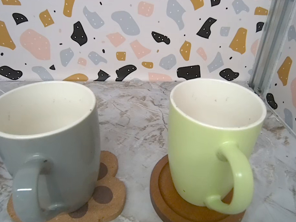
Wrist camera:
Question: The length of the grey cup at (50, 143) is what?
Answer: I'd guess 4.6 in.

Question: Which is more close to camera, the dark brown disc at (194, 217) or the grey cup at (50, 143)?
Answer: The grey cup.

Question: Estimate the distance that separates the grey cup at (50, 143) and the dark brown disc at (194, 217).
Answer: They're about 5.8 in apart.

